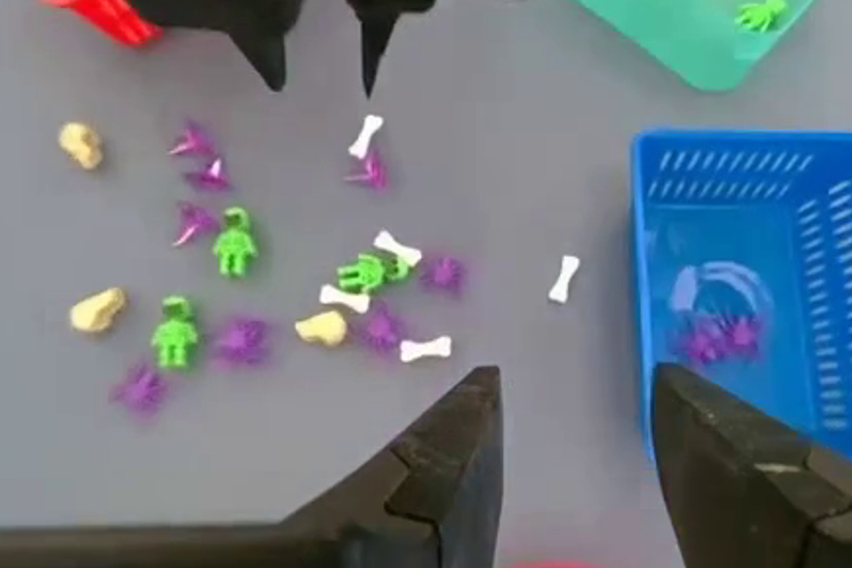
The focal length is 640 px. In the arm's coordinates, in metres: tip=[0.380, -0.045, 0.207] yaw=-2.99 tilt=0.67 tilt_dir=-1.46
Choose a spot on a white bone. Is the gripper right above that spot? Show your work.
White bone: at (418, 349)
Spot straight below the gripper: (518, 467)
Offset right in the image ≈ -0.050 m
Offset up in the image ≈ 0.056 m
Image right, in the arm's axes = (cos(yaw), sin(yaw)) = (cos(-2.99), sin(-2.99)) = (-0.989, -0.151)
Image up, in the arm's axes = (-sin(yaw), cos(yaw)) = (0.151, -0.989)
Move = offset right × image right + offset up × image up = -0.050 × (-0.989, -0.151) + 0.056 × (0.151, -0.989) = (0.058, -0.048) m
Target = tip + move = (0.380, -0.045) + (0.058, -0.048) = (0.438, -0.093) m
Distance to move = √(0.058² + (-0.048)²) = 0.075 m
Lined up (within 0.02 m)? 0.075 ≥ 0.02, so no
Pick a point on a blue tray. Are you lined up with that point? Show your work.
Blue tray: at (757, 216)
Spot straight below the gripper: (518, 467)
Offset right in the image ≈ 0.128 m
Offset up in the image ≈ 0.131 m
Image right, in the arm's axes = (cos(yaw), sin(yaw)) = (cos(-2.99), sin(-2.99)) = (-0.989, -0.151)
Image up, in the arm's axes = (-sin(yaw), cos(yaw)) = (0.151, -0.989)
Move = offset right × image right + offset up × image up = 0.128 × (-0.989, -0.151) + 0.131 × (0.151, -0.989) = (-0.107, -0.149) m
Target = tip + move = (0.380, -0.045) + (-0.107, -0.149) = (0.273, -0.194) m
Distance to move = √((-0.107)² + (-0.149)²) = 0.183 m
Lined up (within 0.02 m)? 0.183 ≥ 0.02, so no
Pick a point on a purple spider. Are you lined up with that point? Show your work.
Purple spider: at (243, 333)
Spot straight below the gripper: (518, 467)
Offset right in the image ≈ -0.134 m
Offset up in the image ≈ 0.062 m
Image right, in the arm's axes = (cos(yaw), sin(yaw)) = (cos(-2.99), sin(-2.99)) = (-0.989, -0.151)
Image up, in the arm's axes = (-sin(yaw), cos(yaw)) = (0.151, -0.989)
Move = offset right × image right + offset up × image up = -0.134 × (-0.989, -0.151) + 0.062 × (0.151, -0.989) = (0.142, -0.041) m
Target = tip + move = (0.380, -0.045) + (0.142, -0.041) = (0.522, -0.086) m
Distance to move = √(0.142² + (-0.041)²) = 0.148 m
Lined up (within 0.02 m)? 0.148 ≥ 0.02, so no
